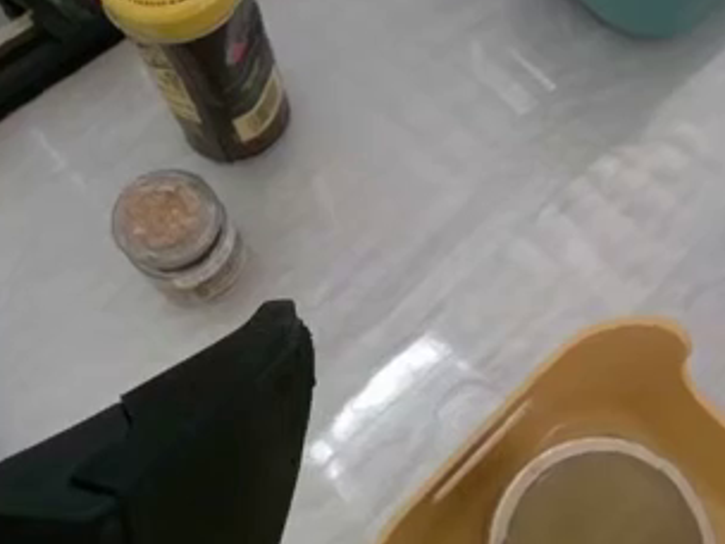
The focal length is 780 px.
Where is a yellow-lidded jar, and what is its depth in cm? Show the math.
Position in the image: (194, 36)
Edge pixels: (139, 53), (259, 14)
Size in the image = √((259 − 139)² + (53 − 14)²) = 126 px
Physical size ≈ 4.5 cm
Depth = focal length × physical size ÷ size in the image = 780 × 4.5 ÷ 126 = 27.9 cm
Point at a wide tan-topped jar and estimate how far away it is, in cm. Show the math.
Position in the image: (602, 535)
Edge pixels: (490, 533), (714, 533)
Size in the image = 714 − 490 = 224 px
Physical size ≈ 5.7 cm
Depth = focal length × physical size ÷ size in the image = 780 × 5.7 ÷ 224 = 19.8 cm
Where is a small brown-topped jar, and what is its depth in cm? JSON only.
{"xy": [170, 227], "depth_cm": 28.5}
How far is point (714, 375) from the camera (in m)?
0.329
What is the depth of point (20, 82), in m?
0.355
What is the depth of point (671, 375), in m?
0.272
